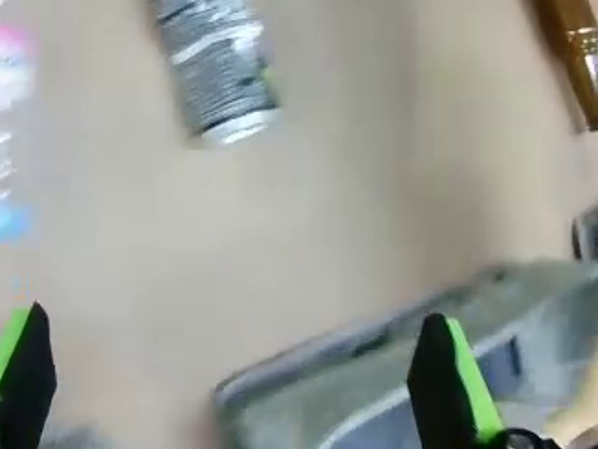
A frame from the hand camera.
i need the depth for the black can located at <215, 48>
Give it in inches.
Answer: 15.1 inches
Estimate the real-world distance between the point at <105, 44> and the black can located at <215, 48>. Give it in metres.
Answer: 0.074 metres
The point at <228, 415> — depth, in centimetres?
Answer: 39.4 centimetres
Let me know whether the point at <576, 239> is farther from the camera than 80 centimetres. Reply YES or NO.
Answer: NO
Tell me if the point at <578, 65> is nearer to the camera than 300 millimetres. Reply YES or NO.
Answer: NO
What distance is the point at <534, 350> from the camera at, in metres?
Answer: 0.506 metres
